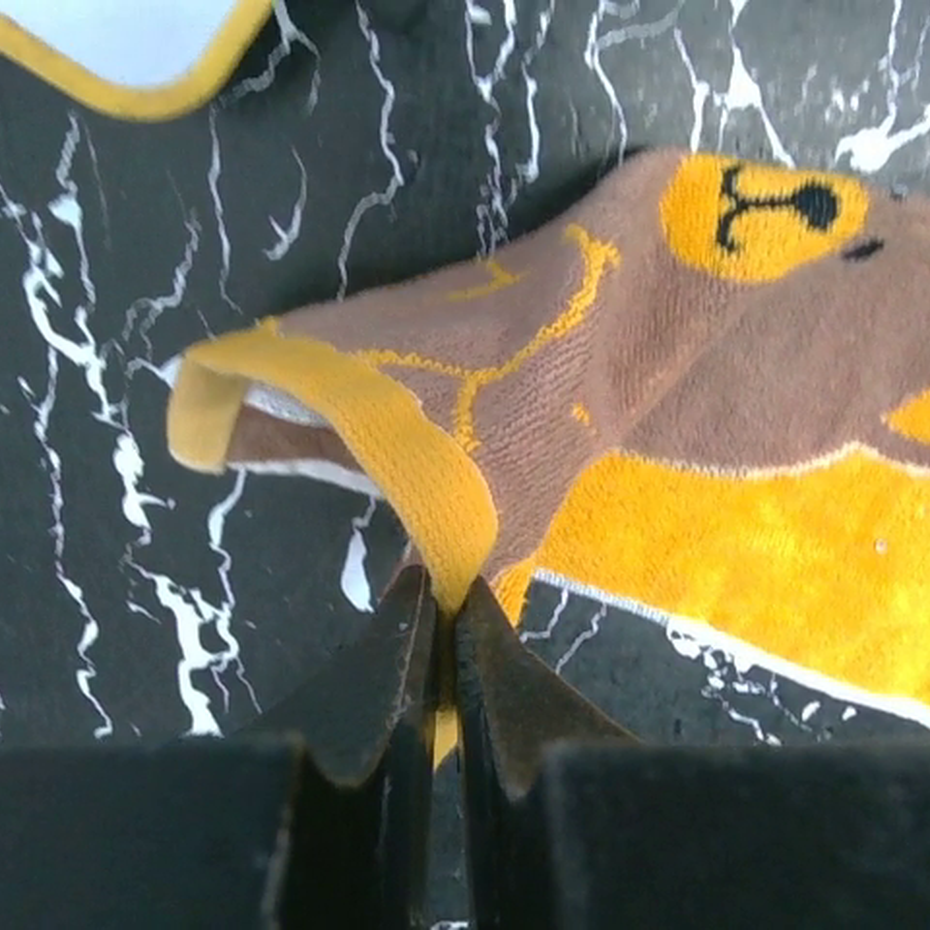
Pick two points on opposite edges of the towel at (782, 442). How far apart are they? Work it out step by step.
True size ≈ 12.5 cm
Endpoints: (727, 631), (859, 181)
Apparent size = √((859 - 727)² + (631 - 181)²) = 469 px
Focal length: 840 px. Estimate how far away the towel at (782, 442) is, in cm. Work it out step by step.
Distance = focal length × true size / apparent size = 840 × 12.5 / 469 = 22.4 cm
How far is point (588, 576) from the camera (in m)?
0.242
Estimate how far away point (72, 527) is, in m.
0.257
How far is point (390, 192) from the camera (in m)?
0.209
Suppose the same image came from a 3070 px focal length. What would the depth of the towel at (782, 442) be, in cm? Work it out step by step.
Distance = focal length × true size / apparent size = 3070 × 12.5 / 469 = 81.8 cm
